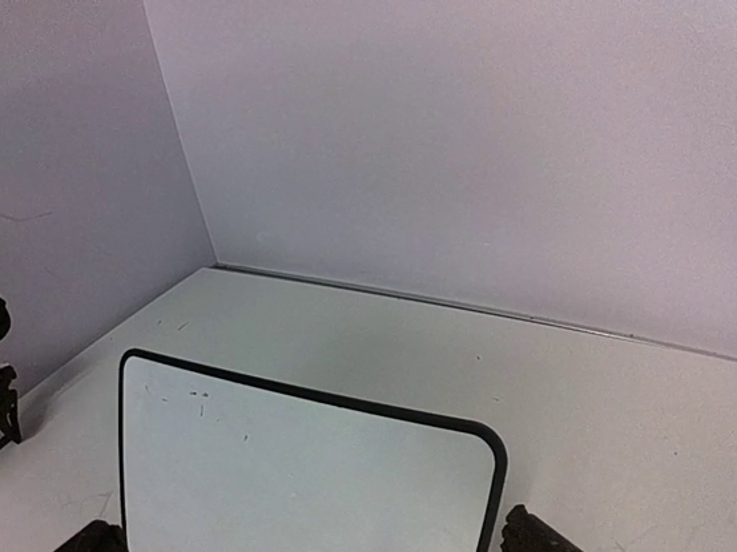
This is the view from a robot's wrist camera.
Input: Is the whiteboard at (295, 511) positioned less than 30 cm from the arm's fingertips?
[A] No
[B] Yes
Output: [B] Yes
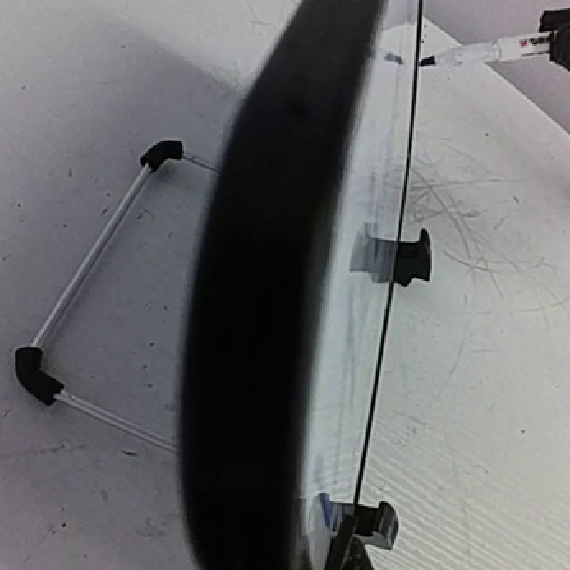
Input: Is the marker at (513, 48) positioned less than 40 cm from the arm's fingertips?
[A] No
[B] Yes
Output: [B] Yes
